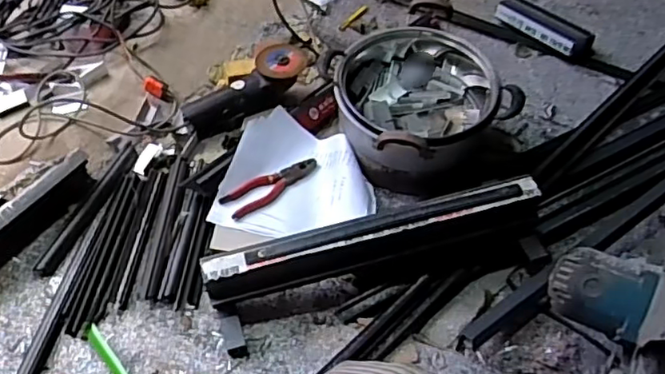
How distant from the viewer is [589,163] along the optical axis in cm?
117.9

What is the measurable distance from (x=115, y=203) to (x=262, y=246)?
1.020 feet

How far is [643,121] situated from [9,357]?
1.210 m

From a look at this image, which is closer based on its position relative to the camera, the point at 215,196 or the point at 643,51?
the point at 215,196

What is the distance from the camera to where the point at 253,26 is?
1433mm

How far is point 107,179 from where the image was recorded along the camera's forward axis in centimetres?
108.0

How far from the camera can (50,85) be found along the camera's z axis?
115.3 centimetres

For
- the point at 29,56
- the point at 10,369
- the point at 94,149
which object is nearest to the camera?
the point at 10,369

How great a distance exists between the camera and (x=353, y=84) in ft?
3.779

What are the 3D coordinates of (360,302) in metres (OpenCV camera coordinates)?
(0.041, 0.179, 0.966)

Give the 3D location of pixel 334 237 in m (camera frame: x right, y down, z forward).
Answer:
(0.001, 0.073, 0.895)

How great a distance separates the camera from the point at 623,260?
0.800m

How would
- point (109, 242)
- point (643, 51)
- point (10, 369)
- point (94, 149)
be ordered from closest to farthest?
point (10, 369) → point (109, 242) → point (94, 149) → point (643, 51)

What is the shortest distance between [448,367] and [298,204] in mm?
370

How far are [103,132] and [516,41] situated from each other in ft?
3.117

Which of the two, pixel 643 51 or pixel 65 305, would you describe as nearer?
pixel 65 305

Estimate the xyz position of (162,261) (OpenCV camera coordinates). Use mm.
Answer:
(-277, 121, 989)

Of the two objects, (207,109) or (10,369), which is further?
(207,109)

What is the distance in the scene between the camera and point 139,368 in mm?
887

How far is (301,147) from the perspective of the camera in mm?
1154

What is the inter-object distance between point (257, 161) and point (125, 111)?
28.8 cm

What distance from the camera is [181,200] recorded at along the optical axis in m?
1.083

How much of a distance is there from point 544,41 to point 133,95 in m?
0.917
